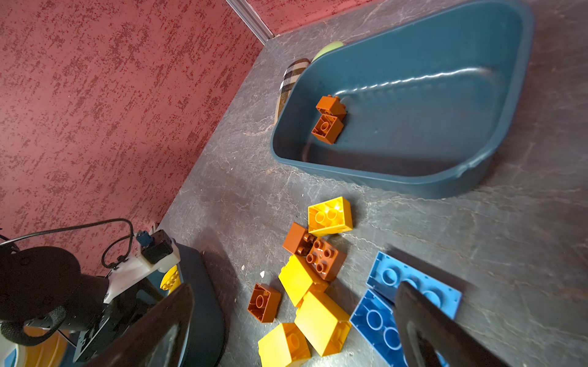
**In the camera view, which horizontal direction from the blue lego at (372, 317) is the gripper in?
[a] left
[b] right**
a

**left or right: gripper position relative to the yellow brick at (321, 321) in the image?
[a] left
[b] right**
a

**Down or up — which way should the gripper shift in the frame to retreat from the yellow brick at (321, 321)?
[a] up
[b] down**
a

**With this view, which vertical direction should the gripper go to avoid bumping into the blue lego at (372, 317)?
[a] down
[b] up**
b

